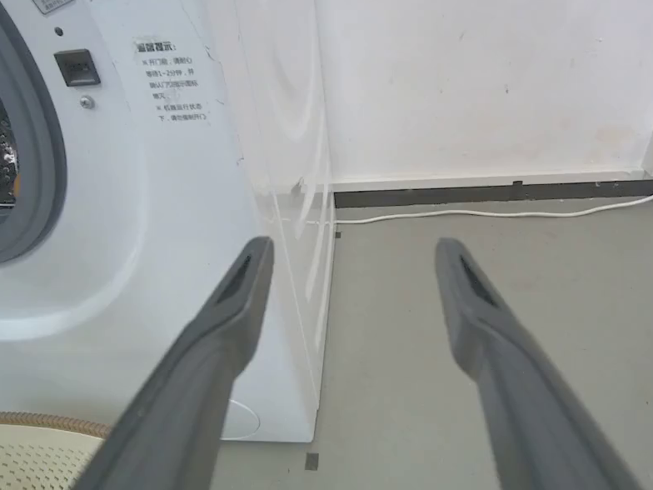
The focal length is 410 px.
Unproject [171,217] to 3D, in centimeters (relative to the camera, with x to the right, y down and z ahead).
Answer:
(-11.3, -2.1, 29.8)

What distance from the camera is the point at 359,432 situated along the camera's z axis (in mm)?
548

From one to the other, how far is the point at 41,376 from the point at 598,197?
996 mm

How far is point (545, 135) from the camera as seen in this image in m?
0.770

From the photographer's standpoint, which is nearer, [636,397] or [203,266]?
[203,266]

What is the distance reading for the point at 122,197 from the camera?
1.030 feet

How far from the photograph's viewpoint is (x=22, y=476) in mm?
499

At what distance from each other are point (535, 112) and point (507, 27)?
170 mm

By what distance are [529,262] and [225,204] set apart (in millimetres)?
634

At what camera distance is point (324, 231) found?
681 mm

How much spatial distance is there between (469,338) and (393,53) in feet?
2.360

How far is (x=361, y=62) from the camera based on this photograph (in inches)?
28.18

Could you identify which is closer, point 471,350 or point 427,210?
point 471,350

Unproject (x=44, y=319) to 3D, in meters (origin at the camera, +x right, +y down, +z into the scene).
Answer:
(-0.281, 0.074, 0.412)

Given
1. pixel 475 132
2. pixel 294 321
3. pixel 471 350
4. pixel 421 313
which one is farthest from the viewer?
pixel 475 132

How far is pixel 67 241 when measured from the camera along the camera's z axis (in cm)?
35.2

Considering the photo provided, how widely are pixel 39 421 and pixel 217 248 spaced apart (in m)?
0.302

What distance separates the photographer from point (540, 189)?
32.78 inches

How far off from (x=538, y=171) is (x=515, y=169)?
4.7cm

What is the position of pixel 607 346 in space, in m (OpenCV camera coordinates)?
(0.421, 0.152, 0.596)

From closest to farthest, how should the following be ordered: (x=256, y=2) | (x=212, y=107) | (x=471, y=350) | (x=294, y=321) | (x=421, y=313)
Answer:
(x=471, y=350)
(x=212, y=107)
(x=256, y=2)
(x=294, y=321)
(x=421, y=313)

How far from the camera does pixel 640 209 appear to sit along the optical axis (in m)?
0.807

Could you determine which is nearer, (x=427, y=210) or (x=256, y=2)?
(x=256, y=2)
